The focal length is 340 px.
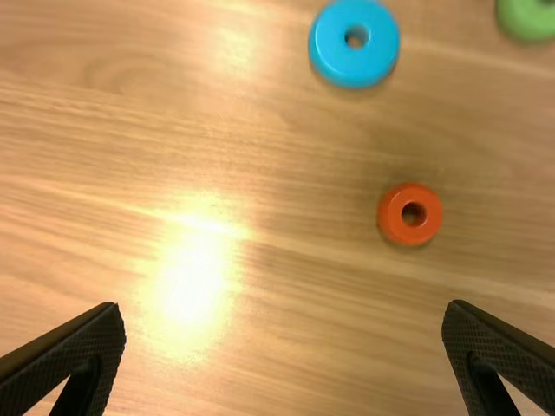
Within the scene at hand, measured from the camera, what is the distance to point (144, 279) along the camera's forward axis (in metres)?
0.252

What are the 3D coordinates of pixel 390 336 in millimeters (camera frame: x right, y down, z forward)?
(82, 97, 251)

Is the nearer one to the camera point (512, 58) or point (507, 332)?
point (507, 332)

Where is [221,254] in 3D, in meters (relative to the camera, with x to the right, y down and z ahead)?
(-0.044, 0.036, 0.252)

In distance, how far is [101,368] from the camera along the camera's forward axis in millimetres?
71

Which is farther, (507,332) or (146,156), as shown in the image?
(146,156)

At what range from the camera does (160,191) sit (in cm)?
25.1

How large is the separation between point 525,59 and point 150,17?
0.914 ft

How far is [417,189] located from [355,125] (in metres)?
0.064

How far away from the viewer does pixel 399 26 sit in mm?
248

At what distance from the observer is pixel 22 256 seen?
25.3 cm

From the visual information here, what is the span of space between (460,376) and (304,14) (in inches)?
9.88

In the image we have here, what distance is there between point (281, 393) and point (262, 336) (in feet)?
0.150

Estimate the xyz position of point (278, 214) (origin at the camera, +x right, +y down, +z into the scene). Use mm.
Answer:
(-1, 6, 251)

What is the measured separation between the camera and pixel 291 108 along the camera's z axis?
0.250 m

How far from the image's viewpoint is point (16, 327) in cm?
25.4

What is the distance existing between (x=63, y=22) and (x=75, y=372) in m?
0.278

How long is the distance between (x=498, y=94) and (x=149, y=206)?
0.271 meters

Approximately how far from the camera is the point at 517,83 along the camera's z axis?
0.812 ft

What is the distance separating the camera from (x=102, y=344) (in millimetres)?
72
